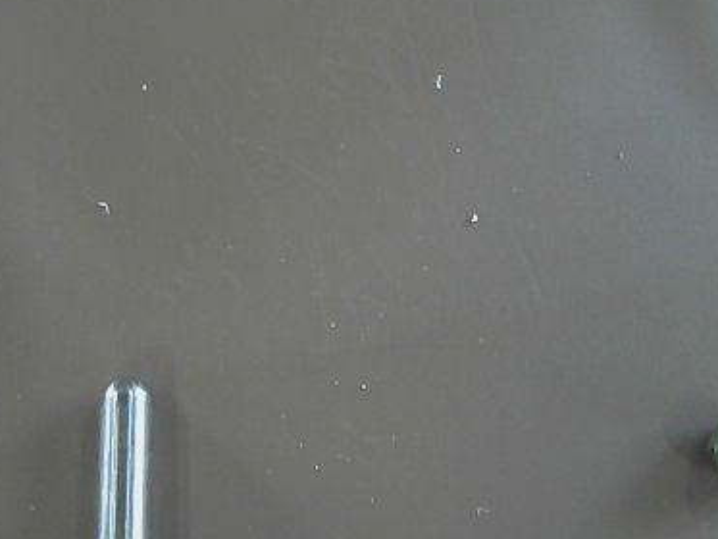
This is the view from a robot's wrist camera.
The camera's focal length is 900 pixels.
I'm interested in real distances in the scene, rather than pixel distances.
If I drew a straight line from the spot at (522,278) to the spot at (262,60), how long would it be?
Straight line: 166 mm.
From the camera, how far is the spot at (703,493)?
Its depth is about 423 mm.
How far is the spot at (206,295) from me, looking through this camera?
I'd estimate 419 mm.
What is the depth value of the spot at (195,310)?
Roughly 417 mm from the viewpoint.
